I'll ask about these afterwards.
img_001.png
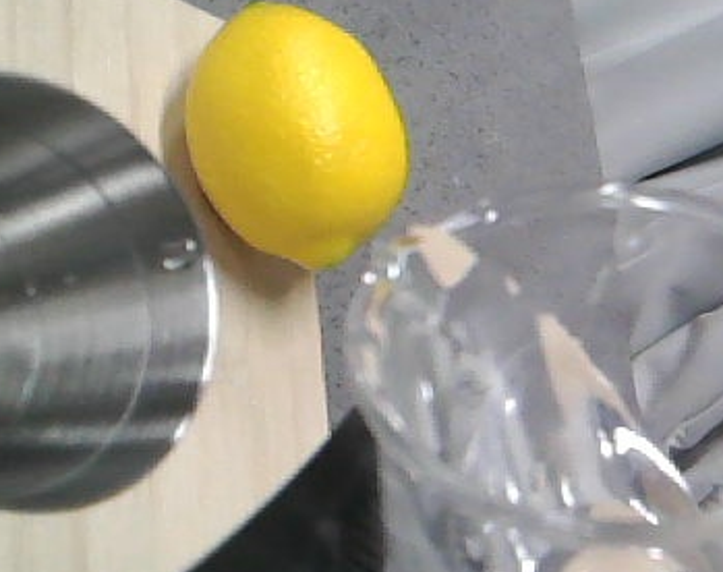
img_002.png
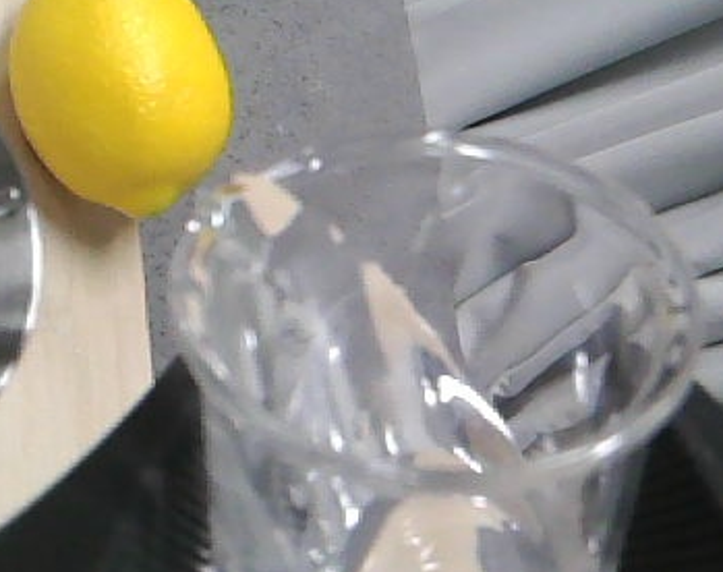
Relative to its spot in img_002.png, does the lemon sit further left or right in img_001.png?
right
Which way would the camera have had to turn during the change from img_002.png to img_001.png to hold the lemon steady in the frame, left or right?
right
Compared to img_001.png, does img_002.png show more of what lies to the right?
yes
